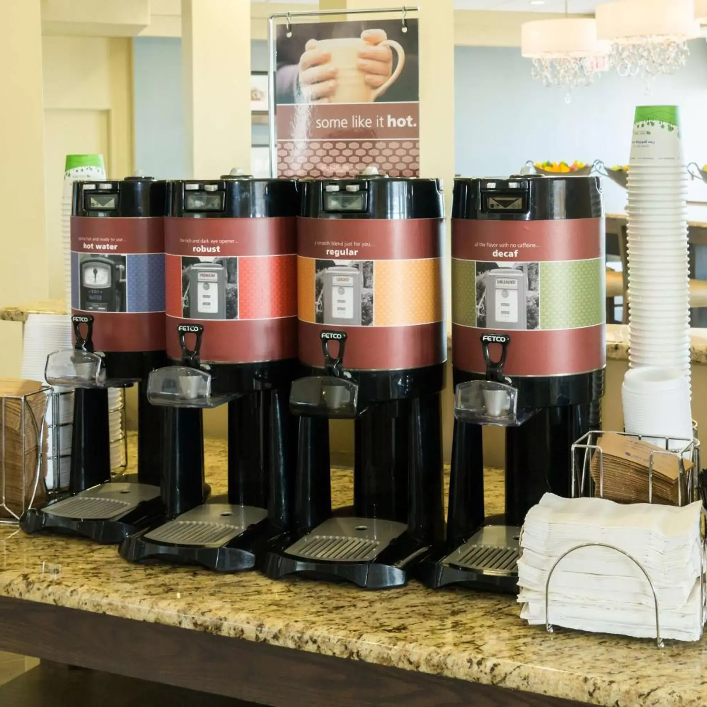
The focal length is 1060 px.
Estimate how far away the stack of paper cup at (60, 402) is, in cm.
171.7
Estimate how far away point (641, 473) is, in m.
1.27
